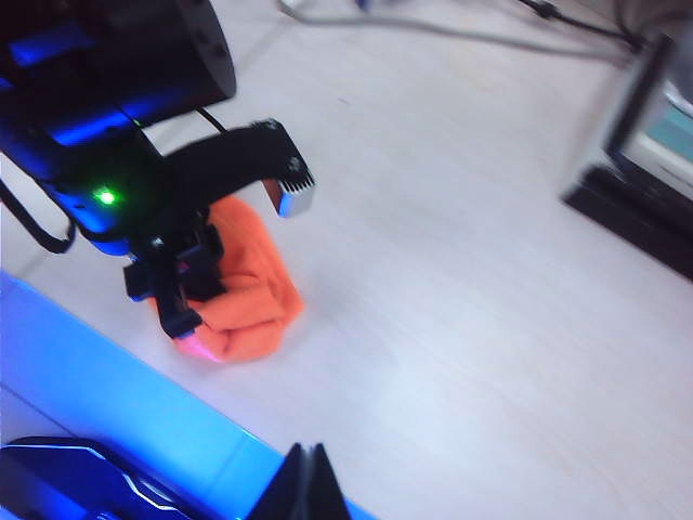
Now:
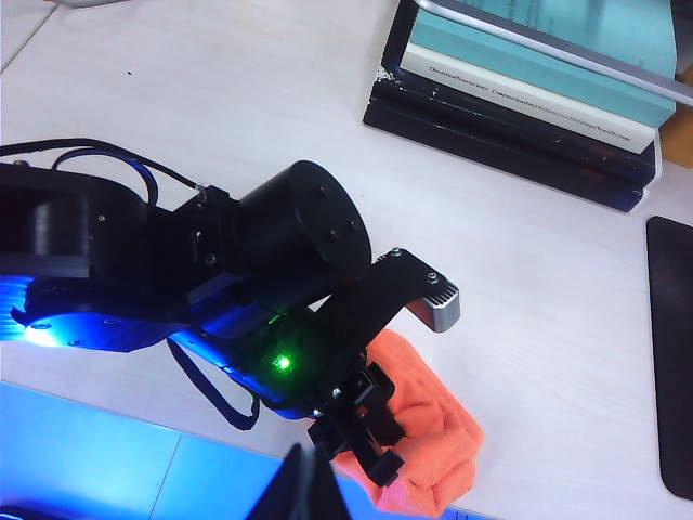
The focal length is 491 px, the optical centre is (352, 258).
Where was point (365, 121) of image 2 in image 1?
[564, 199]
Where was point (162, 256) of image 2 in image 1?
moved
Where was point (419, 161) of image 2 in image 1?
[613, 256]
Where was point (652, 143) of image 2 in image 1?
out of view
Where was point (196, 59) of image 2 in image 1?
[407, 98]
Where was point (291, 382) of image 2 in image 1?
moved
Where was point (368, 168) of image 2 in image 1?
[557, 251]
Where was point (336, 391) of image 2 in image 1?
moved
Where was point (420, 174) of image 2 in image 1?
[612, 271]
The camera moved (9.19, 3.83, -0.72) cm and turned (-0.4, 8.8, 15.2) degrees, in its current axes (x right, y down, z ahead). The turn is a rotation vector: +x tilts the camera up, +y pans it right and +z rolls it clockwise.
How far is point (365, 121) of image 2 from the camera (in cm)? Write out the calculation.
Match in image 1: (564, 199)
Lens distortion: small
With the camera's turn undone = (564, 199) rotated by (0.4, -8.8, -15.2) degrees = (459, 157)
Disparity in x = 459 - 365 = 94 px
Pixels from centre = 459 - 352 = 107 px
Depth = (focal length * move right - pixels from centre * move ahead) / disparity = (491 * 9.19 - 107 * (-0.72)) / 94 = (4512.29 - (-77.04)) / 94 = 4589.33 / 94 = 48.8 cm
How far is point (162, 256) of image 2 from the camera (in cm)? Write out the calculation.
Match in image 1: it moved, so can't triangulate
Depth: about 22.2 cm
